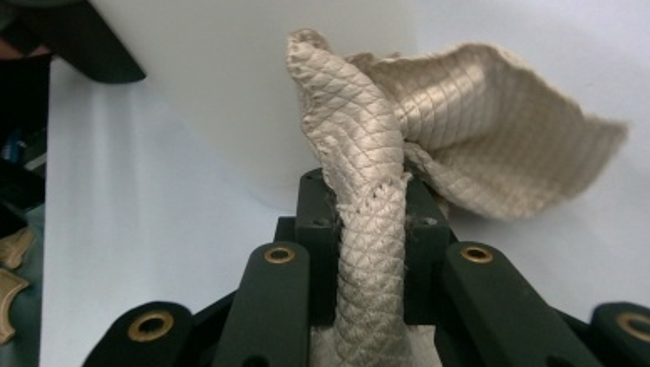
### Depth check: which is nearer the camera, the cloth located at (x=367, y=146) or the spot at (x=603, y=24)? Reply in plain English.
Measured from the camera, the closer of the cloth located at (x=367, y=146) and the spot at (x=603, y=24) is the cloth located at (x=367, y=146).

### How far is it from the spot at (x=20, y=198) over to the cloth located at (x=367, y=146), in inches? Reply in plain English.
From the spot at (x=20, y=198) to the cloth located at (x=367, y=146) it is 53.6 inches.

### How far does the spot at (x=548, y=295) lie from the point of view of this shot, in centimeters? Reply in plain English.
The range from the camera to the spot at (x=548, y=295) is 10.5 centimeters.

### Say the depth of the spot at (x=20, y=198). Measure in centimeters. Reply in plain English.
Measured from the camera, the spot at (x=20, y=198) is 108.6 centimeters away.

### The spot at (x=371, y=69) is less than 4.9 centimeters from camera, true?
No

